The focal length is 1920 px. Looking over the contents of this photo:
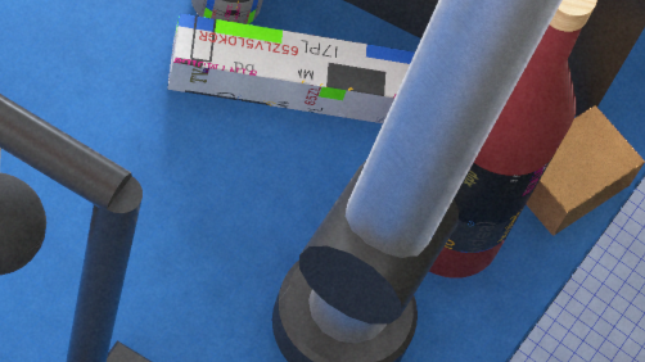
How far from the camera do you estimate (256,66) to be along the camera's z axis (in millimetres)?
1377

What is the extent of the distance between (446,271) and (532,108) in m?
0.206

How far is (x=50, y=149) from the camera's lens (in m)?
0.944

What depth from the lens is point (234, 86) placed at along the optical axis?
1.388m

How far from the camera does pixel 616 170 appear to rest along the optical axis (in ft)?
4.565

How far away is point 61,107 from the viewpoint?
137.4 centimetres

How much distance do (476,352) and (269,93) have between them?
0.241 m

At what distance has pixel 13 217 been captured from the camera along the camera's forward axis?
3.379 ft

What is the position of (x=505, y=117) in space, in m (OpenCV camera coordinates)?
(0.114, -0.040, 1.195)

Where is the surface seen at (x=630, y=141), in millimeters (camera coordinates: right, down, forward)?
(234, -30, 1452)

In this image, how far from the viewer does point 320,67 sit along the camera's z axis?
4.550 feet

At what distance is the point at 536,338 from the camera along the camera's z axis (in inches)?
90.42

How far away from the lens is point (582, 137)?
1.400 meters

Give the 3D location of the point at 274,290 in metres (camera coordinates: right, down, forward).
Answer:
(-0.033, 0.076, 1.334)
